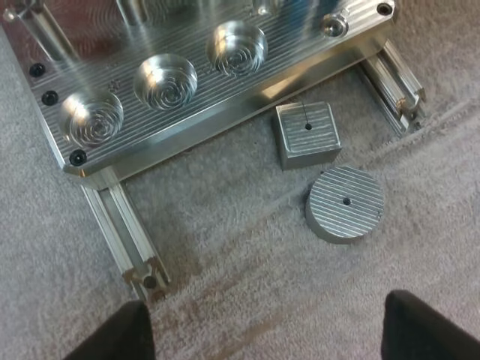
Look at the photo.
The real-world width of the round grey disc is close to five centimetres.
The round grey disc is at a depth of thirty centimetres.
